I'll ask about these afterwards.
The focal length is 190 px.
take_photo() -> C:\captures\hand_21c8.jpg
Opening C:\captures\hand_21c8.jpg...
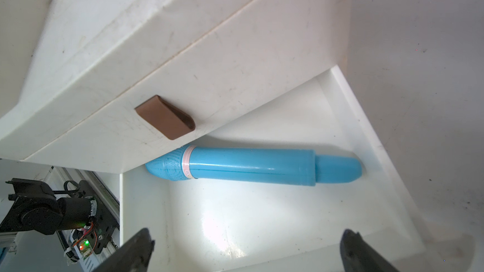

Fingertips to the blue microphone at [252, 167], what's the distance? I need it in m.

0.092

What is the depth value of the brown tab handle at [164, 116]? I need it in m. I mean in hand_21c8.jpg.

0.127

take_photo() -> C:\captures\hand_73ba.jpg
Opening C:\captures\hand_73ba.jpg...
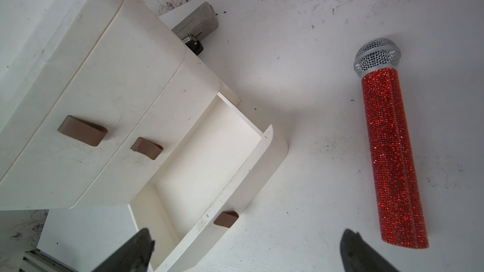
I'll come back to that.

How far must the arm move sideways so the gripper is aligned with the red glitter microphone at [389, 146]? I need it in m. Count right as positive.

+0.163

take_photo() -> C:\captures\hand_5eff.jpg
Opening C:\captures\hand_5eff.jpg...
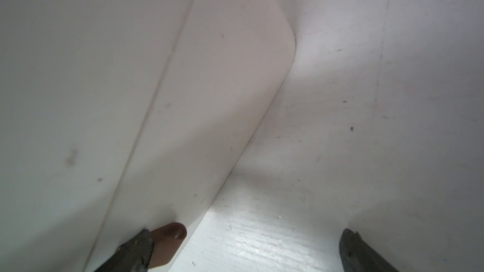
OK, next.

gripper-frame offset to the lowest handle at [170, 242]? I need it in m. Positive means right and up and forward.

(-0.040, -0.006, +0.003)

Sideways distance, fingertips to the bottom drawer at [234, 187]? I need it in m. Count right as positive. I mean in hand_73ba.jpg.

-0.012

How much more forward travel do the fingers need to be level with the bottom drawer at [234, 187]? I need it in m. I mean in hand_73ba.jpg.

0.123

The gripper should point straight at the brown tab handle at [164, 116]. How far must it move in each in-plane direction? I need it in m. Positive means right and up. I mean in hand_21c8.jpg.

(-0.054, +0.041)

